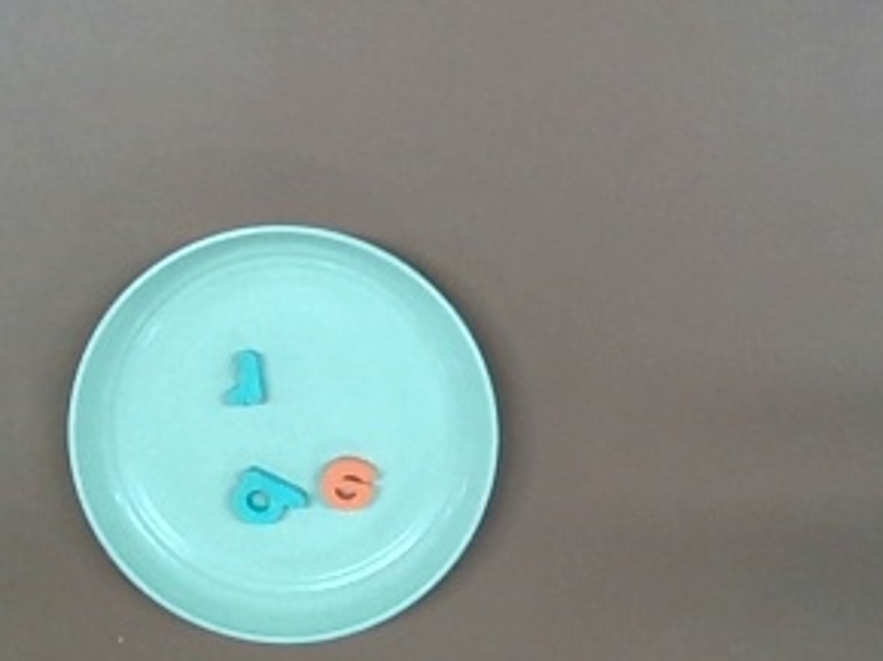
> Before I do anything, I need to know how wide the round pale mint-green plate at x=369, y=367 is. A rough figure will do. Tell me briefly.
roughly 198 mm
